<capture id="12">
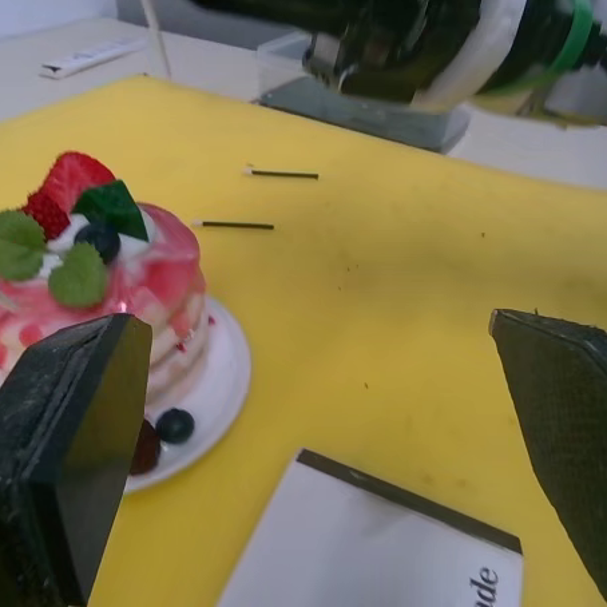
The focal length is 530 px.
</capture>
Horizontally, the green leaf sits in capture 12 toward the left.
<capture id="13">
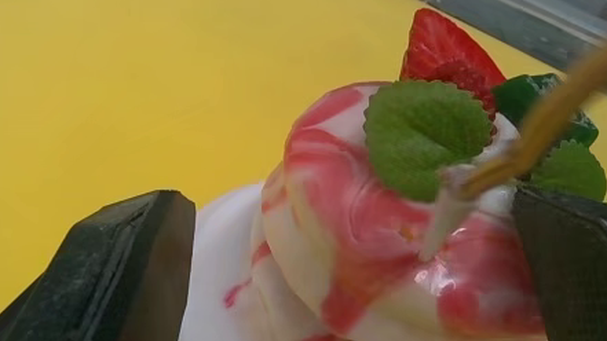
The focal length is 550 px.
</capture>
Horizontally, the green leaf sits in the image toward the right.
